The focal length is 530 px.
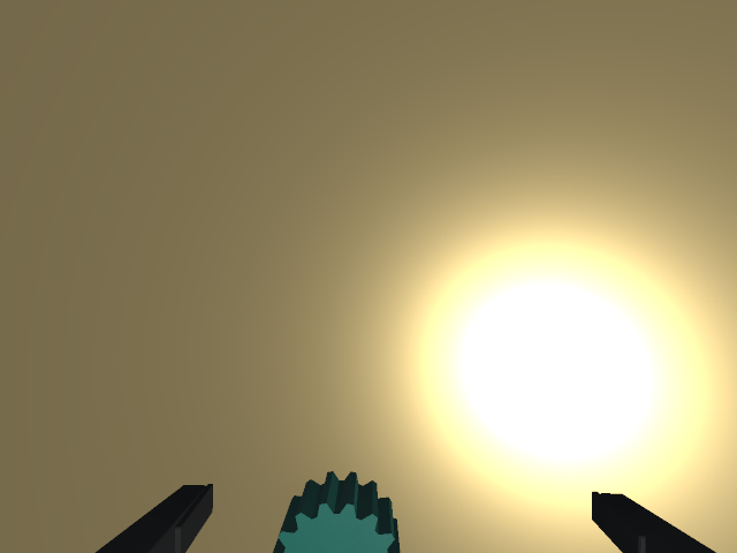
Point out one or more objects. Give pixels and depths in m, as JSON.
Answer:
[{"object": "gear", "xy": [339, 520], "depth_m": 0.131}]

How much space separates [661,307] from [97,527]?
173mm

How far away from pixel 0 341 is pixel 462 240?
5.32 inches

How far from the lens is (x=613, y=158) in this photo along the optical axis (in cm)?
15.0

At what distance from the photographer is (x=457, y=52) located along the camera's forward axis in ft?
0.493

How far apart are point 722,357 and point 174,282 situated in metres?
0.157

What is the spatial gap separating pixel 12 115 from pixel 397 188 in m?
0.112

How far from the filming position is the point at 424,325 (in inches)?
5.95

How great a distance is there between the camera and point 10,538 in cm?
15.3

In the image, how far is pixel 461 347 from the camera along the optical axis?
0.151 m

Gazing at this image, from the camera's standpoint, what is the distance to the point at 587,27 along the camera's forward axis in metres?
0.150

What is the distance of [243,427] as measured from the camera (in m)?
0.152

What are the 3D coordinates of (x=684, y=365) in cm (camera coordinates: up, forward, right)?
(-2.5, 15.1, 8.9)

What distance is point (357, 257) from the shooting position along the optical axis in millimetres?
151

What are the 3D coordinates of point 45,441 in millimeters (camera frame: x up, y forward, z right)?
(-47, 153, -93)
